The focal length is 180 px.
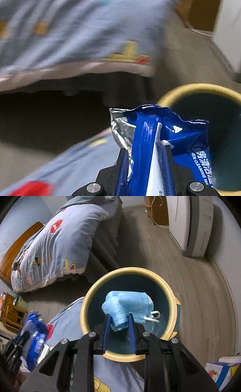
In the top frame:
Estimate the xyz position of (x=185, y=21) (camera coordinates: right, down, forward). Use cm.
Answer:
(49.2, -60.9, 127.4)

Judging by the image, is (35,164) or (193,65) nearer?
(35,164)

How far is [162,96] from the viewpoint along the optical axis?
73.5 cm

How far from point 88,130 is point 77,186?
36.5 centimetres

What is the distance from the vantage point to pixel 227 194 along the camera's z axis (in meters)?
0.206

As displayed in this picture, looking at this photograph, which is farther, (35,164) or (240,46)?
(240,46)

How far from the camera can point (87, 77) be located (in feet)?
1.618

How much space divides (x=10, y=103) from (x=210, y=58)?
3.566ft

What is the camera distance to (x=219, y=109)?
390 mm

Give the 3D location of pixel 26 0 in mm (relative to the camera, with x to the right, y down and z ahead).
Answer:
(-251, -251, 374)

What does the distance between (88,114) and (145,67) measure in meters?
0.407

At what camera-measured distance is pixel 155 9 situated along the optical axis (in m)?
0.309

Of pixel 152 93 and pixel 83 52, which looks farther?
pixel 152 93

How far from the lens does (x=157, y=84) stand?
792mm

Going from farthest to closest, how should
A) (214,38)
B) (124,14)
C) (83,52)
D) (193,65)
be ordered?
1. (214,38)
2. (193,65)
3. (83,52)
4. (124,14)

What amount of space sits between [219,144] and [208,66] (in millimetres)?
594

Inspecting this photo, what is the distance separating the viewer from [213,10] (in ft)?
3.692

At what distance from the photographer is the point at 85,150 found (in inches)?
11.82

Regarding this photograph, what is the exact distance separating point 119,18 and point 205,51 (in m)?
0.898

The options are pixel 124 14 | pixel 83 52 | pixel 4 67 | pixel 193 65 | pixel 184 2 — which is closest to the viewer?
pixel 124 14

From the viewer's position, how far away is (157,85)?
0.788 metres

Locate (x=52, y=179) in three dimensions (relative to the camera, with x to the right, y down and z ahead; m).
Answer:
(-0.114, 0.129, 0.260)

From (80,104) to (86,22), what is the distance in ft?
1.368
